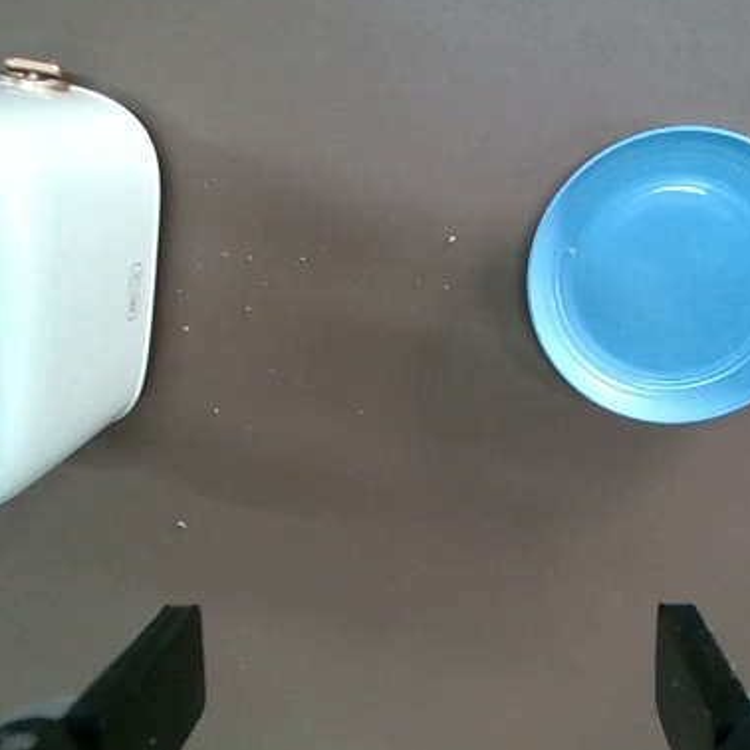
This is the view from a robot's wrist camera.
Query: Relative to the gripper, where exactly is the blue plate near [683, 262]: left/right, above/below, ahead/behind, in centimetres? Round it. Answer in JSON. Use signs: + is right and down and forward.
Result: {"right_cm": 15, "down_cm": -8, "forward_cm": 36}
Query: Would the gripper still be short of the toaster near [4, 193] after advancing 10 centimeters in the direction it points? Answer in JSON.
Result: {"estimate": true}
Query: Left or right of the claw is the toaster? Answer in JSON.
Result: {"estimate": "left"}
